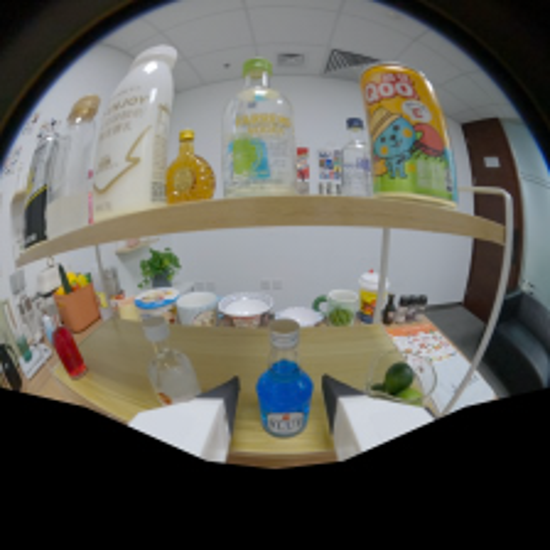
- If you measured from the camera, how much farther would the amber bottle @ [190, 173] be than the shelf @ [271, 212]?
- about 11.6 cm
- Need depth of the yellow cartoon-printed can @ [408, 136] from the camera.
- about 7.0 cm
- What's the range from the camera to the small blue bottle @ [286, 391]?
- about 12.4 cm
